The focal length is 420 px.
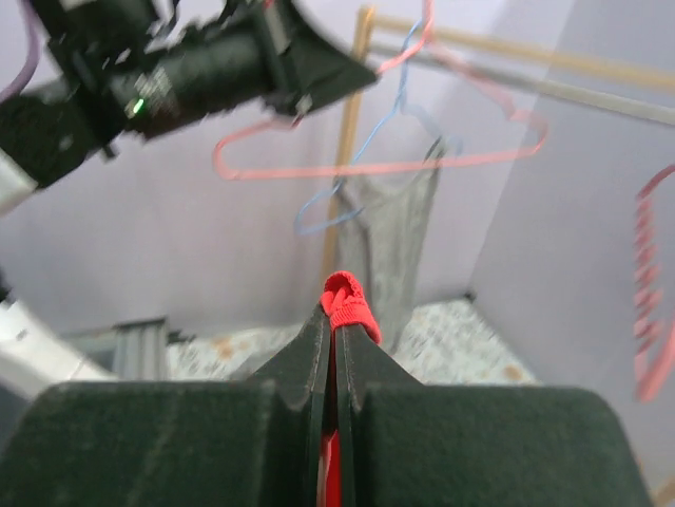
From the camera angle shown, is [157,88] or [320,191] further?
[320,191]

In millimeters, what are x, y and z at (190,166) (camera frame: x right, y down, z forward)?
(-246, -153, 688)

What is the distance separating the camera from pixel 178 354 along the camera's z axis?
78.5cm

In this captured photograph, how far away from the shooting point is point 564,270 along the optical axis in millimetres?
818

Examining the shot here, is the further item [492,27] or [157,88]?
[492,27]

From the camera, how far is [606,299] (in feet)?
2.429

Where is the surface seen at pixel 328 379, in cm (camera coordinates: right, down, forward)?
(-0.2, 2.5, 8.5)

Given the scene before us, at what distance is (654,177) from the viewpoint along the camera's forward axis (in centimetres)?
65.2

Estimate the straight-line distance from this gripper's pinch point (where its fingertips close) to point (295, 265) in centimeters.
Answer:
73.4

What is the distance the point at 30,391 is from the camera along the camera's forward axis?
0.442 metres

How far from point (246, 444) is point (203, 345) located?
2.750ft

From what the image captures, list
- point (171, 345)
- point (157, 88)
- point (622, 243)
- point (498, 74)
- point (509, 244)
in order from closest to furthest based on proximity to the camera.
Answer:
point (157, 88)
point (498, 74)
point (622, 243)
point (171, 345)
point (509, 244)

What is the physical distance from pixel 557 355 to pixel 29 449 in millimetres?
959

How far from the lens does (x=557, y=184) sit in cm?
82.0

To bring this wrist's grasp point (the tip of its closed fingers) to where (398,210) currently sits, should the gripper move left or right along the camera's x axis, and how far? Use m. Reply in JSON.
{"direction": "right", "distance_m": 0.093}

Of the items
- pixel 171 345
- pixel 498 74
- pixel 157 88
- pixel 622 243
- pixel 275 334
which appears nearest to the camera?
pixel 157 88

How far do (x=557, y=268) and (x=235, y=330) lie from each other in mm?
689

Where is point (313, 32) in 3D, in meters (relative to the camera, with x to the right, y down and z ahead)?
(-0.018, -0.171, 0.312)

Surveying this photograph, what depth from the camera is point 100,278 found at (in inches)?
29.39

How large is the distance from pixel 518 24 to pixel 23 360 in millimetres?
889

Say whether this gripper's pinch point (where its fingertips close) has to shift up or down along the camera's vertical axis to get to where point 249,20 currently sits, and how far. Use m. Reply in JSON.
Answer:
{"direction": "up", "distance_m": 0.185}

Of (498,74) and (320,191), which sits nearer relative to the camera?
(498,74)

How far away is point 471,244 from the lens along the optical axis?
1.017m

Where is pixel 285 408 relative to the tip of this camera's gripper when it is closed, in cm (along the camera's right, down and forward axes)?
(-0.4, -0.4, -10.7)

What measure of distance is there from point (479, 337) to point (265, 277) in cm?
50.1

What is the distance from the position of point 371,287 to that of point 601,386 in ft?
1.585

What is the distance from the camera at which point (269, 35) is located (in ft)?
0.942
